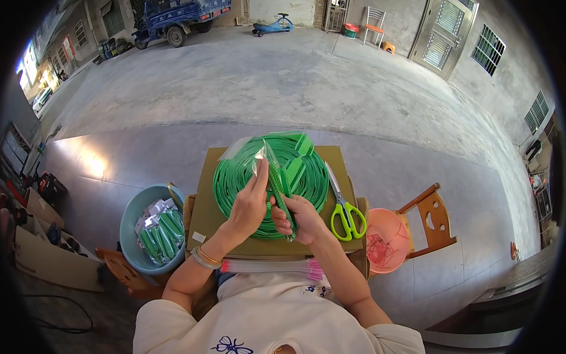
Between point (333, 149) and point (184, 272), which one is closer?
point (184, 272)

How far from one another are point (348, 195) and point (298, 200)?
0.766 ft

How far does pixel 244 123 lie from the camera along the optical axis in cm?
131.7

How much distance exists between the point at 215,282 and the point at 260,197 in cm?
31.2

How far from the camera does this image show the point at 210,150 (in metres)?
0.588

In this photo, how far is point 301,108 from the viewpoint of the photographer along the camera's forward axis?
1.470 metres

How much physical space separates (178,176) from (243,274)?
88.8 cm

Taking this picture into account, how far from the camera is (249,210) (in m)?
0.288

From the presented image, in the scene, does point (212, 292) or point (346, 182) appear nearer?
point (212, 292)

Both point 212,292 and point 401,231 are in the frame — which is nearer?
point 212,292

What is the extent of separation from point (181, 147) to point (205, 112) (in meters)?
0.397

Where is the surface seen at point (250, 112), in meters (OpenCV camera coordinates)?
(-0.258, -0.523, 1.419)

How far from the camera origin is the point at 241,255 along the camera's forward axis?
0.410 m

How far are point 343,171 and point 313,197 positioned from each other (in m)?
0.170

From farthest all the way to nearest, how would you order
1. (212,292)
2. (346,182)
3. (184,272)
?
(346,182) > (212,292) > (184,272)

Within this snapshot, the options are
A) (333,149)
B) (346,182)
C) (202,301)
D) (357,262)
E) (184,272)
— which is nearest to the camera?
(184,272)

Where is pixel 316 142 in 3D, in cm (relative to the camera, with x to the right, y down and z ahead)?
(22.7, -23.3, 124.5)

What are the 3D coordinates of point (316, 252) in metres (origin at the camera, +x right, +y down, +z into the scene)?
(0.061, 0.136, 0.313)

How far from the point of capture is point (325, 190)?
455mm

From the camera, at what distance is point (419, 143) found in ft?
4.361

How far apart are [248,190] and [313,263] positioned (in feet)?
0.788

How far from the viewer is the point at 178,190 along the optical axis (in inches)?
24.34

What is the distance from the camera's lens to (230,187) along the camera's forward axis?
454mm
